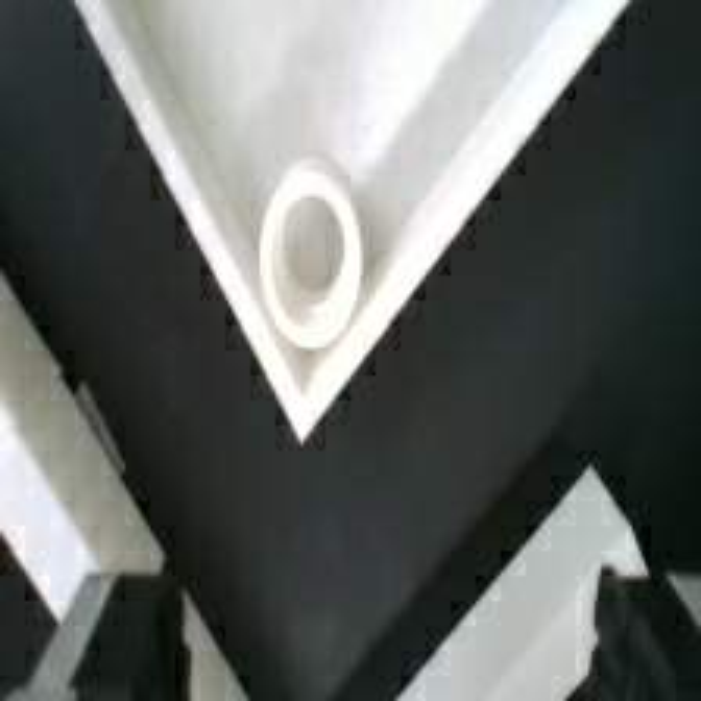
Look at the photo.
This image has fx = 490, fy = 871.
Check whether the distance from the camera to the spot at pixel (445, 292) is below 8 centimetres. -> No.
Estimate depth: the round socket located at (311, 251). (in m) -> 0.183 metres from the camera.
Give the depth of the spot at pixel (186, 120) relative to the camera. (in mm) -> About 171 millimetres from the camera.
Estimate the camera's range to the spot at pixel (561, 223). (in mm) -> About 187 millimetres.
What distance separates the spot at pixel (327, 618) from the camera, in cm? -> Depth: 21.0 centimetres.
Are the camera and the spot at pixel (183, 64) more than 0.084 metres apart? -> Yes.
